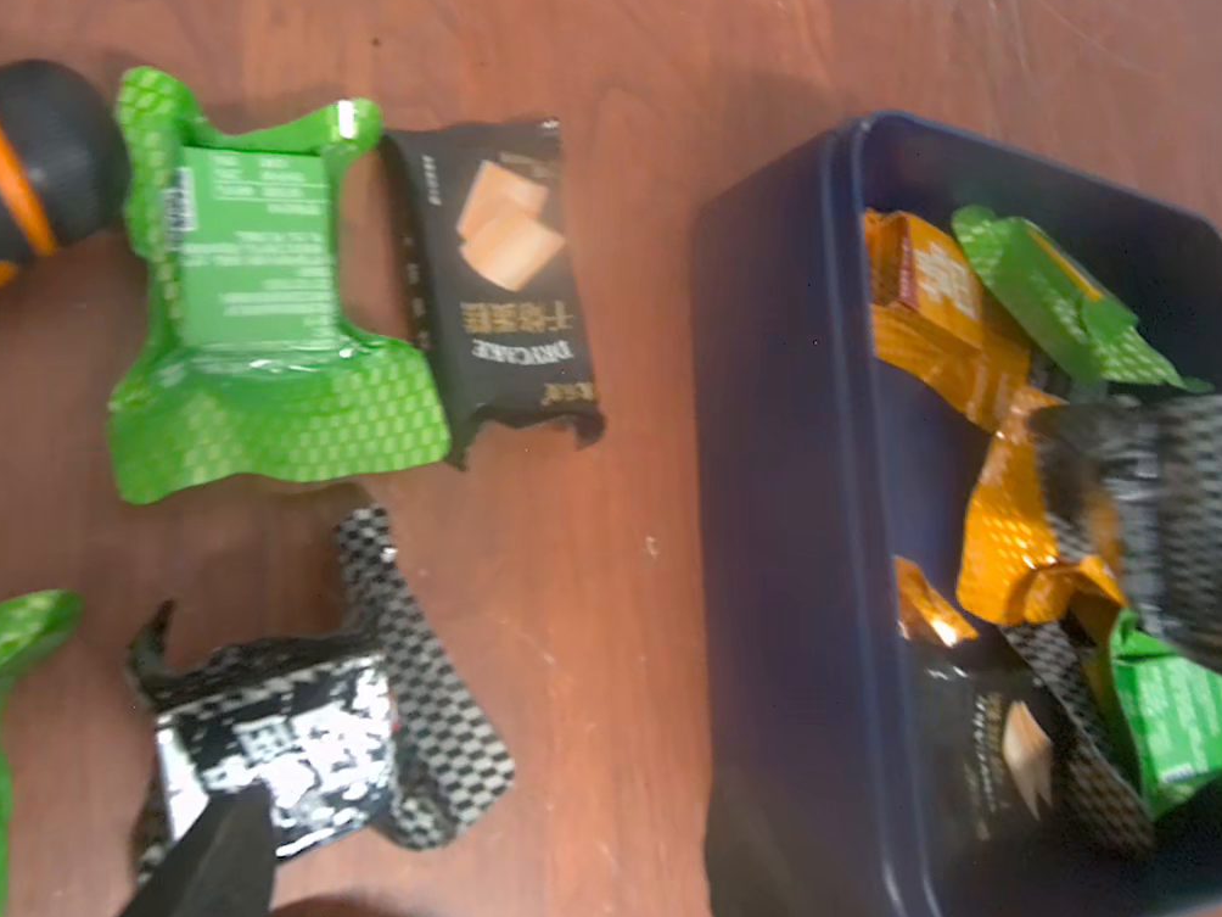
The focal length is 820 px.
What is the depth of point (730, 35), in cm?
27.9
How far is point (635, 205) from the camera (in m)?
0.24
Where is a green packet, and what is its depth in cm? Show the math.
Pixel: (267, 389)
Opposite edges: (240, 135), (284, 479)
Apparent size = √((284 − 240)² + (479 − 135)²) = 347 px
Physical size ≈ 7.0 cm
Depth = focal length × physical size / apparent size = 820 × 7.0 / 347 = 16.5 cm
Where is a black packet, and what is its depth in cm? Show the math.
Pixel: (478, 175)
Opposite edges: (469, 123), (516, 426)
Apparent size = √((516 − 469)² + (426 − 123)²) = 307 px
Physical size ≈ 7.5 cm
Depth = focal length × physical size / apparent size = 820 × 7.5 / 307 = 20.0 cm
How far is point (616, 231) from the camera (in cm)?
23.9
